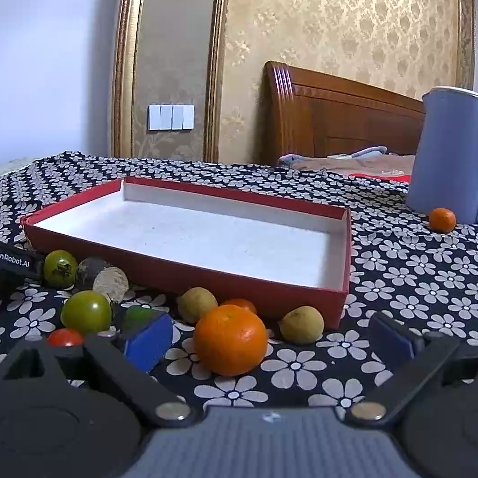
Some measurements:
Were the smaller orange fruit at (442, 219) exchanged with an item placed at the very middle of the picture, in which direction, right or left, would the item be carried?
right

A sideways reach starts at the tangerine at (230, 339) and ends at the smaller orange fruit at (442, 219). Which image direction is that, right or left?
right

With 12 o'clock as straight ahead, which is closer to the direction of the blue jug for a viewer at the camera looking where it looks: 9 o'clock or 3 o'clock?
3 o'clock

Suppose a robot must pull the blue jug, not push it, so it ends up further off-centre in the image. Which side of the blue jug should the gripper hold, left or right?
right

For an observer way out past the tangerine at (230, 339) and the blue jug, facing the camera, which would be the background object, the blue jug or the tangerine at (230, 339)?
the tangerine

